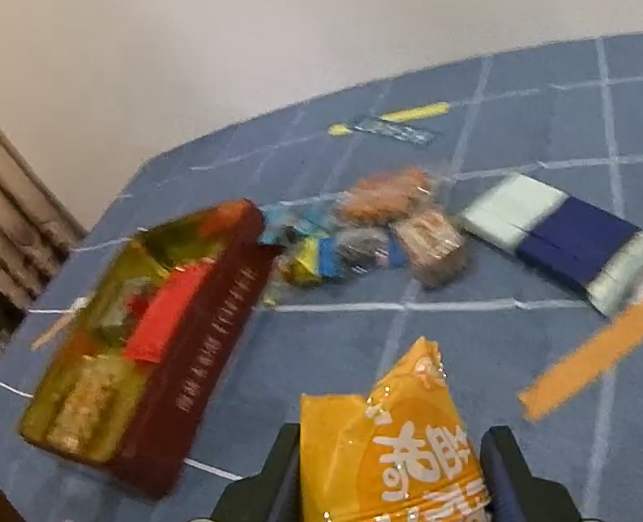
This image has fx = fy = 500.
**how far the surface at <298, 125> from the orange snack bag at <395, 506>
Use inches. Answer in a sentence.**
The distance is about 22.6 inches.

**Can you tell me which is farther away, the orange snack bag at <395, 506> or the surface at <50, 415>? Tell me briefly.**
Looks like the surface at <50, 415>.

**How much extra depth does the surface at <581, 225> have over the surface at <525, 410> in inches? Tell me briefly.**
By about 1.6 inches.

